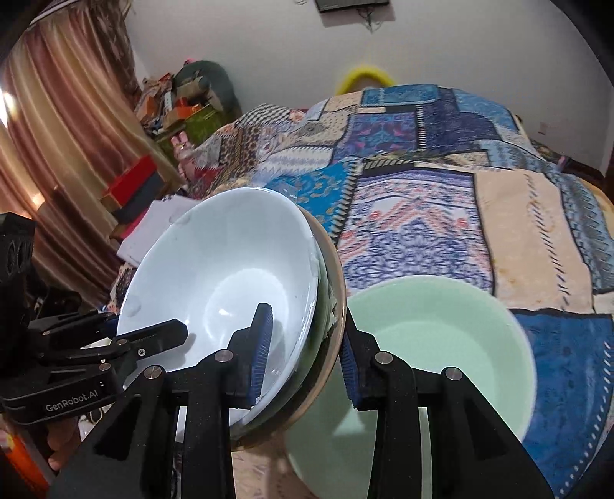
Between pixel (282, 100) and pixel (317, 314), the one more in the foreground is pixel (317, 314).
Between pixel (320, 359) and pixel (498, 192), the one more in the foreground is pixel (320, 359).
Between pixel (427, 364) and pixel (207, 152), the one more in the foreground is pixel (427, 364).
The photo places pixel (489, 207) at a depth of 21.6 cm.
